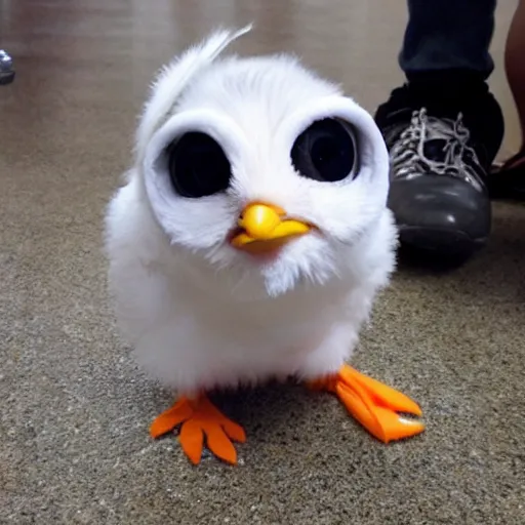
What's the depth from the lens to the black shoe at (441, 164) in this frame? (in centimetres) The depth is 135.7 centimetres.
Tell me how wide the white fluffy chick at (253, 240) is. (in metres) It measures about 0.208 metres.
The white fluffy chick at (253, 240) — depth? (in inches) Depth: 34.9 inches.
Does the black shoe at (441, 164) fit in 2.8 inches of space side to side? No.
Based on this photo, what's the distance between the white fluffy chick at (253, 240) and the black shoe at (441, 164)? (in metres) approx 0.517 metres
